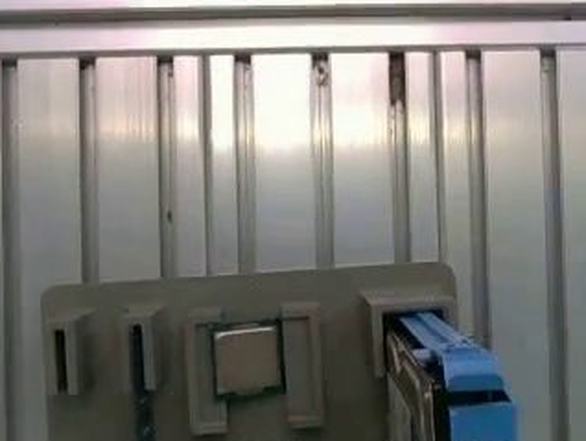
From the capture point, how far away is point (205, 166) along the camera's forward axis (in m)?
0.382

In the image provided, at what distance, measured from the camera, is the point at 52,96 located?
0.380 m

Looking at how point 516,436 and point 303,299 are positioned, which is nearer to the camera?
point 516,436

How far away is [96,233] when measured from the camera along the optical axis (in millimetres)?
383

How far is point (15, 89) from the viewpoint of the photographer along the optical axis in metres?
0.384

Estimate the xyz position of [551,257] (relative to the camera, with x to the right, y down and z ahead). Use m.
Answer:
(0.136, 0.019, 0.378)

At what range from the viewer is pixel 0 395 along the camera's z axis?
380mm

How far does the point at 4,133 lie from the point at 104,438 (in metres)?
0.163

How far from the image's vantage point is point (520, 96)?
37.6 cm

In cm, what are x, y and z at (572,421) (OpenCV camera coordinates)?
(14.5, 10.4, 37.5)

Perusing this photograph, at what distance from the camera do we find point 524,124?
14.80 inches

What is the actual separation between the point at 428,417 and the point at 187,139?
20.8cm

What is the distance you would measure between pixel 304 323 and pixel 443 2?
18.0 cm

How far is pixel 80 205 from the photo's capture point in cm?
38.0

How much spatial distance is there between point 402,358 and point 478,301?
112 mm

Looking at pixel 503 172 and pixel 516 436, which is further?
pixel 503 172

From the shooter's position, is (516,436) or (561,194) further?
(561,194)

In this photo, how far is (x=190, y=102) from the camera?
37.9 cm

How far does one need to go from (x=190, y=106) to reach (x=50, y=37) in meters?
0.080

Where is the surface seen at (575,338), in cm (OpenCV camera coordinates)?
(14.7, 6.1, 37.5)

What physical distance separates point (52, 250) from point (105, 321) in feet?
0.155
